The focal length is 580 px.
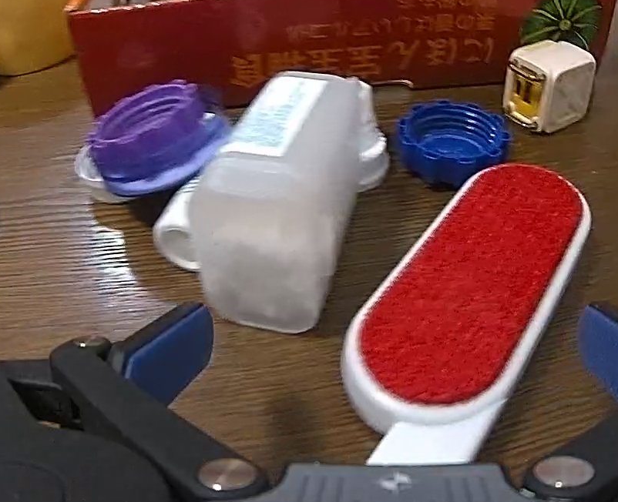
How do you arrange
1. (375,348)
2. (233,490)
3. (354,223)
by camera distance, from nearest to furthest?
1. (233,490)
2. (375,348)
3. (354,223)

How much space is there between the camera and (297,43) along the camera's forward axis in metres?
0.297

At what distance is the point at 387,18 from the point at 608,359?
23.3 cm

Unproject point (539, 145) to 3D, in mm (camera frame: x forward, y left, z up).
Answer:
(285, -122, 54)

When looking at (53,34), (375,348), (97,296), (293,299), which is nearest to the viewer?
(375,348)

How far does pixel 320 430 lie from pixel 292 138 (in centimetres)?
9.6

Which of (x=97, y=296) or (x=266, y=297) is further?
(x=97, y=296)

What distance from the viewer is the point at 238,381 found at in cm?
19.9

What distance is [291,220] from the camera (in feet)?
0.582

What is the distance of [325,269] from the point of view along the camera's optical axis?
19.7cm

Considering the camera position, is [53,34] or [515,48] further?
[53,34]

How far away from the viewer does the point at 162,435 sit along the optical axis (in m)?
0.074

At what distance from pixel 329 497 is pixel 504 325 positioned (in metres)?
0.125

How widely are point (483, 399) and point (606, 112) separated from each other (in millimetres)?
234

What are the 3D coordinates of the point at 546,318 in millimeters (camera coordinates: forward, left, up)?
(179, -78, -24)

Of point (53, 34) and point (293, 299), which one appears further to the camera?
point (53, 34)

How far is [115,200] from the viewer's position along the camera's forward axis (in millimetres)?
268

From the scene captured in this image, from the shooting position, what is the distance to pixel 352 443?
0.588 feet

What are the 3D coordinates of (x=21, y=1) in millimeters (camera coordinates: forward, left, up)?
(340, 209, 163)

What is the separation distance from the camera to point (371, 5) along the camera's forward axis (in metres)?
0.284

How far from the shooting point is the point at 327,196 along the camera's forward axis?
18.8cm

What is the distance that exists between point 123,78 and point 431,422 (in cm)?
24.4

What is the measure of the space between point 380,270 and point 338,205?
0.139ft
